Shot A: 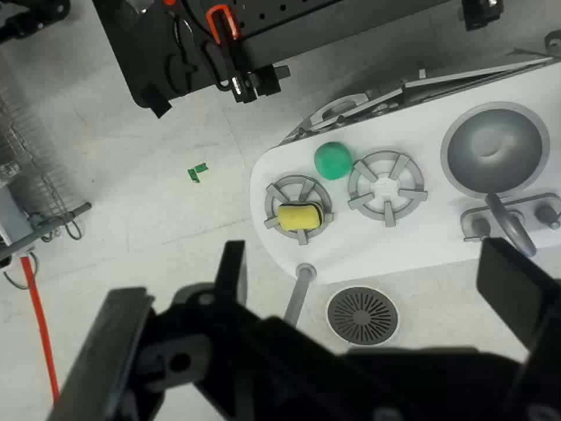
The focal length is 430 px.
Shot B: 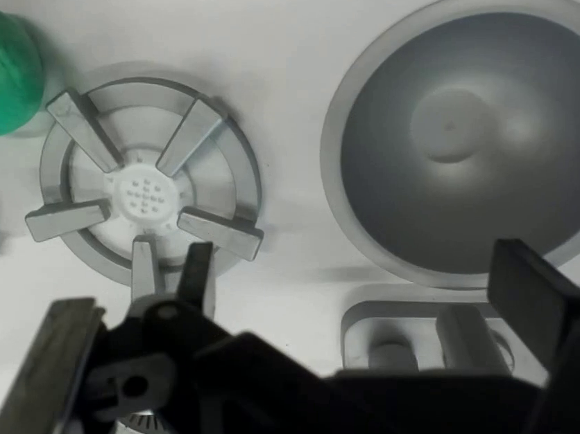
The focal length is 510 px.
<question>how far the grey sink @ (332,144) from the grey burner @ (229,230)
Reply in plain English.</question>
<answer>The 3D distance between the grey sink @ (332,144) and the grey burner @ (229,230) comes to 0.08 m.</answer>
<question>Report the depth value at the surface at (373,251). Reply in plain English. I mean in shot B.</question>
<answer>Along the camera's viewing axis, the surface at (373,251) is 0.31 m out.</answer>
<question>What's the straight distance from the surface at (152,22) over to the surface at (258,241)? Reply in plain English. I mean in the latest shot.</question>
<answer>The direct distance between the surface at (152,22) and the surface at (258,241) works out to 0.14 m.</answer>
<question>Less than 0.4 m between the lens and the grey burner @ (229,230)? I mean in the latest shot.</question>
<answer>yes</answer>
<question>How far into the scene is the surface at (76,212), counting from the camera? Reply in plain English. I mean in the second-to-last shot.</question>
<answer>The depth of the surface at (76,212) is 1.59 m.</answer>
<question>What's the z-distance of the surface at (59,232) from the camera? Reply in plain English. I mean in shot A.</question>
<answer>The surface at (59,232) has a depth from the camera of 1.70 m.</answer>
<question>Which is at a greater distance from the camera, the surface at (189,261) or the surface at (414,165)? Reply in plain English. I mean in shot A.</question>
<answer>When the surface at (189,261) and the surface at (414,165) are compared by camera distance, the farther is the surface at (189,261).</answer>
